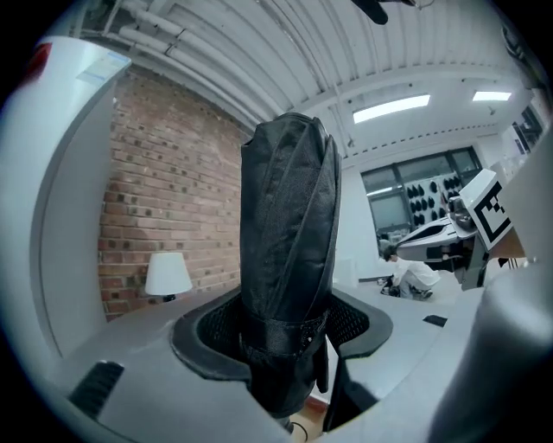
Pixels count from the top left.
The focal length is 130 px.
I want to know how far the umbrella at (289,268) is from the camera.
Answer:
2.8 in
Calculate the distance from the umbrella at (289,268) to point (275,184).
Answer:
1.9 in
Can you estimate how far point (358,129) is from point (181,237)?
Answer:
116.3 in
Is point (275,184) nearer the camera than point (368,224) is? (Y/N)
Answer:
Y
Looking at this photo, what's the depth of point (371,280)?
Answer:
89.8 in
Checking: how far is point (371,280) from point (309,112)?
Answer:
125.9 in
